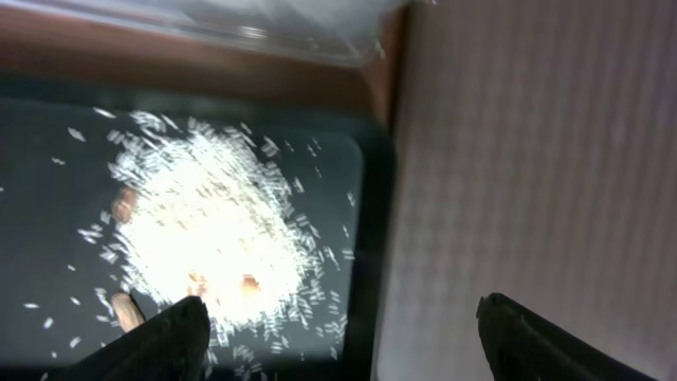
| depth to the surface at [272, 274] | 217 millimeters |
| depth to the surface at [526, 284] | 253 millimeters |
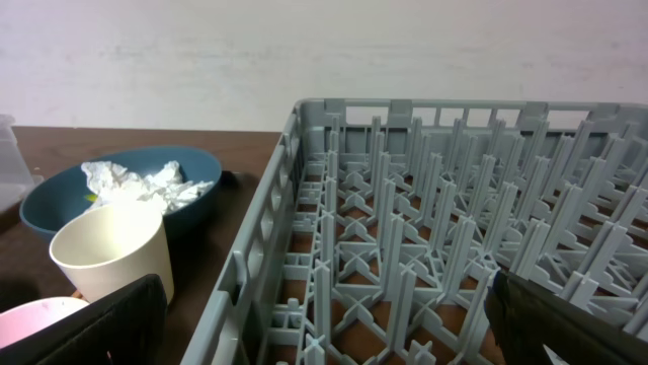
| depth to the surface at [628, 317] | 253 millimeters |
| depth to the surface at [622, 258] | 320 millimeters |
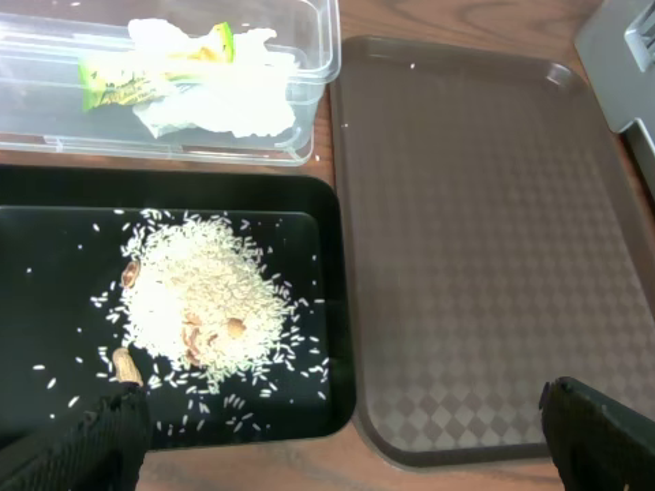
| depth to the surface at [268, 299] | 331 millimeters |
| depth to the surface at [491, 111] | 462 millimeters |
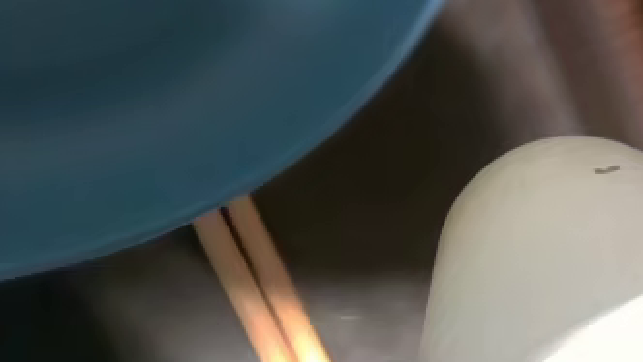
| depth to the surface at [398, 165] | 169 millimeters |
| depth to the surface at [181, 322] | 152 millimeters |
